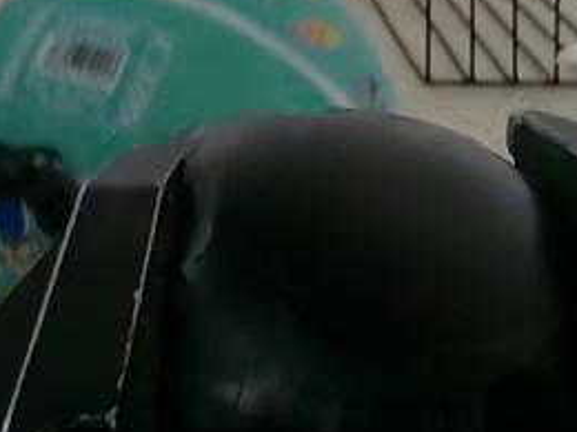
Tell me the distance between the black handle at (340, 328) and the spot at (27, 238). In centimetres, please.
It comes to 22.0 centimetres.
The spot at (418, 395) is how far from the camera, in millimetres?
About 63 millimetres.
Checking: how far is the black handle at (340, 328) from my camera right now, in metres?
Around 0.065 metres.
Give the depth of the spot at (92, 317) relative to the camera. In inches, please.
The spot at (92, 317) sits about 2.5 inches away.
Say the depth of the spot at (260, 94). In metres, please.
Close to 0.263 metres.
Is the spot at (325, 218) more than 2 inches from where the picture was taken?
Yes.
